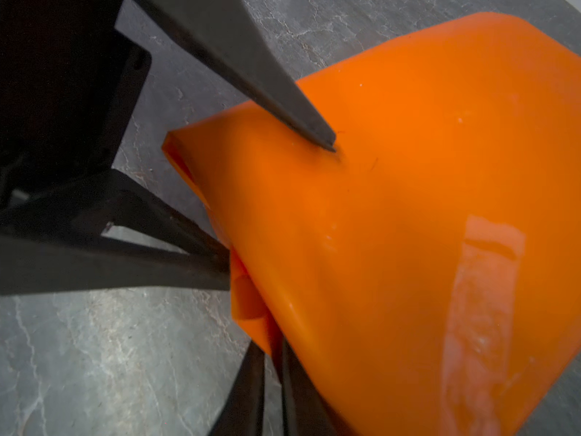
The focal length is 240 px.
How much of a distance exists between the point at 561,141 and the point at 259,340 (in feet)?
0.495

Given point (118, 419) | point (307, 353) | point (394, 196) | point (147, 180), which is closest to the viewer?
point (307, 353)

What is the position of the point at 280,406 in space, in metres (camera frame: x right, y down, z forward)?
(-0.006, 0.093, 0.133)

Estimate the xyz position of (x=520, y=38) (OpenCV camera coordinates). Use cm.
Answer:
(12.8, -9.5, 14.5)

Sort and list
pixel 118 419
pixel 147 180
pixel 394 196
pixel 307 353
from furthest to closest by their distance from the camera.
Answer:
pixel 147 180, pixel 118 419, pixel 394 196, pixel 307 353

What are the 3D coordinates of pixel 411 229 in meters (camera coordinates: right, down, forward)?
(0.043, 0.004, 0.093)

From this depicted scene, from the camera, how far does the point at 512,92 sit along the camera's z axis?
4.96 inches

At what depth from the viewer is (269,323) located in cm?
8.1

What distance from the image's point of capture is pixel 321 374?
0.226 feet

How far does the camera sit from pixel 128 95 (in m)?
0.090

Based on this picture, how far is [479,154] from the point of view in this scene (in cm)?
10.9

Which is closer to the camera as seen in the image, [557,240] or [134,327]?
[557,240]

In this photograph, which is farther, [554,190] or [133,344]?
[133,344]

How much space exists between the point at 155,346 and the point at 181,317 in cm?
1.8

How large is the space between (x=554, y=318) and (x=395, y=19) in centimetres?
30.3

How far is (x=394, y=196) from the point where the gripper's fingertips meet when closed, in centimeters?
7.3

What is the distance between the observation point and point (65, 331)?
0.416 feet

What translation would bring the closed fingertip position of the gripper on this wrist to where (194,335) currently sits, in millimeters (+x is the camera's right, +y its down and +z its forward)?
(-47, 15, 41)

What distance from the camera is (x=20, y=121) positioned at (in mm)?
55

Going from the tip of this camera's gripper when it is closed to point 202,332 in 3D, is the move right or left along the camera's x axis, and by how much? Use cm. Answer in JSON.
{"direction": "left", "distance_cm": 4.2}

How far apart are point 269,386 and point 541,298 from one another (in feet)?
0.399

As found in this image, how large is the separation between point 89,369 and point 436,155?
19.5 centimetres

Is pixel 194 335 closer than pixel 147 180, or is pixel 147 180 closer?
pixel 194 335

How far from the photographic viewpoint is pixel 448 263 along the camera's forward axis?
3.53 inches

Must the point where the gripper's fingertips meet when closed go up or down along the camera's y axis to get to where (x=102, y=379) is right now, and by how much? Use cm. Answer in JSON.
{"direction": "down", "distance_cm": 3.2}

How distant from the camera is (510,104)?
0.122 meters

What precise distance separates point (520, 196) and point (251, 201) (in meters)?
0.106
